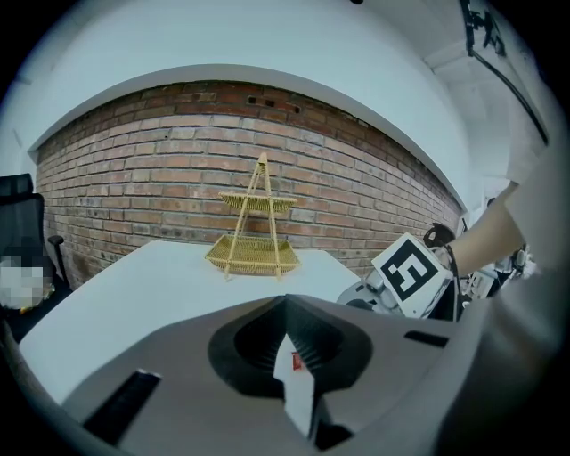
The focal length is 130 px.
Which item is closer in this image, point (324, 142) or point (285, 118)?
point (285, 118)

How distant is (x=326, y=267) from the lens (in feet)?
1.56

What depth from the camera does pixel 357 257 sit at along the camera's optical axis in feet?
2.42

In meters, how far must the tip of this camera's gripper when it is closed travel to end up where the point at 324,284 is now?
0.30

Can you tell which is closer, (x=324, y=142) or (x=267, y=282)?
(x=267, y=282)

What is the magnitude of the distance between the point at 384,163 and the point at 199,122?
0.96 m

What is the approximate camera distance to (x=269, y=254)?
0.49 metres

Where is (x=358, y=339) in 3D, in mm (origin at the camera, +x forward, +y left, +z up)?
(43, -31, -47)

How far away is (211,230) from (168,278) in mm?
273

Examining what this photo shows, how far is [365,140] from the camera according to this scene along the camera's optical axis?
22.73 inches

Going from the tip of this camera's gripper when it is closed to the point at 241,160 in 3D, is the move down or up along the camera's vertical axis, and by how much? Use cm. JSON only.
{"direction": "up", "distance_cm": 32.2}

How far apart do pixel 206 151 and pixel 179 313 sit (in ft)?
1.76

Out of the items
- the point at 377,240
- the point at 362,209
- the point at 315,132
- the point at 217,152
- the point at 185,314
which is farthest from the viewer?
the point at 377,240

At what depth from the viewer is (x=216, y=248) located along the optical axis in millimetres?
385

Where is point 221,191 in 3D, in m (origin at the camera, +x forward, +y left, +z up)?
(0.492, 0.247, 0.147)

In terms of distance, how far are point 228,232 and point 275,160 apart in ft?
1.16

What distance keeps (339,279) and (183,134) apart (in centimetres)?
80.0

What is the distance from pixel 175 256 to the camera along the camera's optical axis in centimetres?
37.7

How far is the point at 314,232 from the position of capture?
628 millimetres

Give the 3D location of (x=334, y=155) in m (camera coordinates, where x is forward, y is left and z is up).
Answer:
(0.562, -0.235, 0.345)

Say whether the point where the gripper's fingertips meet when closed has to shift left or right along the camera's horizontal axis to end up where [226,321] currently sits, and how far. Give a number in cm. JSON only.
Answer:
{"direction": "left", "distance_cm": 3.8}

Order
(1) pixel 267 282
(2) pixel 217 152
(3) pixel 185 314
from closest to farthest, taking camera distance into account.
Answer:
1. (3) pixel 185 314
2. (1) pixel 267 282
3. (2) pixel 217 152

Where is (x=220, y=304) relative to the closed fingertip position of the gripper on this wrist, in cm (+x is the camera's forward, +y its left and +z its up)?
(13.1, 13.9, -10.1)

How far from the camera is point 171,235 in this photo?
476mm

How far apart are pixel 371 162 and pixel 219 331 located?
866mm

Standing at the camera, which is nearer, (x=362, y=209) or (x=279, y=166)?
(x=279, y=166)

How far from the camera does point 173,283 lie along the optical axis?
0.847ft
